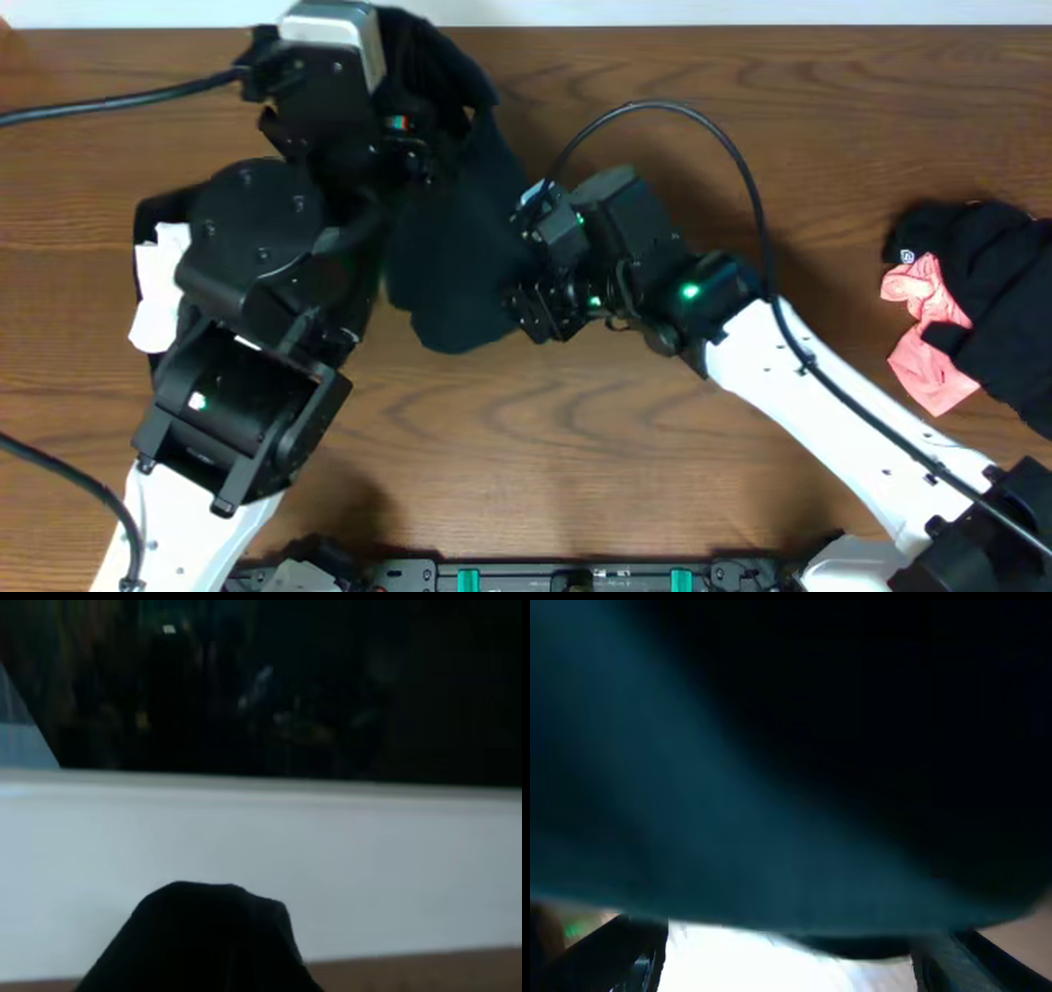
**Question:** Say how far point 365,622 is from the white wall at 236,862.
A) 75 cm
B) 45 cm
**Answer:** B

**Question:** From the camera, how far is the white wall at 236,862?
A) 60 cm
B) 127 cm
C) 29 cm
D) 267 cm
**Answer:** A

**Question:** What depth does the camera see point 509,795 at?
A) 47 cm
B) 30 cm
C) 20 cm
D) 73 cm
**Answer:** D

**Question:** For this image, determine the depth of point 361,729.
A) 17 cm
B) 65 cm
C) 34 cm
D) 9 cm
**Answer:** B

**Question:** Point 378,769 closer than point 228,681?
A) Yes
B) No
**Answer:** B

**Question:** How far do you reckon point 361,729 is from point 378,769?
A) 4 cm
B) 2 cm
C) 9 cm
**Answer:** C

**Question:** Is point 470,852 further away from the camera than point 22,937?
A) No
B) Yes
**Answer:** B

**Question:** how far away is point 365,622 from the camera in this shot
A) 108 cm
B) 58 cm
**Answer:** B

